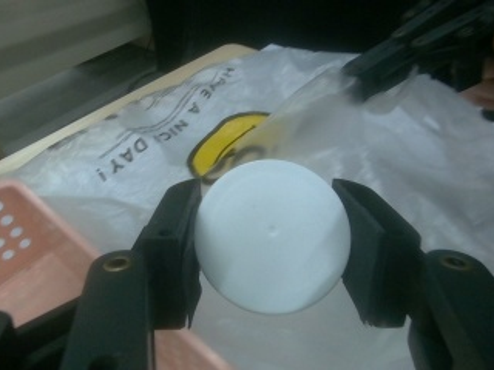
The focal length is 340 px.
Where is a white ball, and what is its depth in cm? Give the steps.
Location: (272, 230)
Edges: (195, 237), (349, 237)
Span in the image = 349 - 195 = 154 px
Physical span ≈ 3.5 cm
Distance from the camera = focal length · physical span / span in the image = 340 · 3.5 / 154 = 7.7 cm
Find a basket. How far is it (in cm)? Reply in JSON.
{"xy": [14, 258], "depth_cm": 28.8}
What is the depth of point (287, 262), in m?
0.072
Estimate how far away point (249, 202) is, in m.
0.076
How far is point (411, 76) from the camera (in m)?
0.200
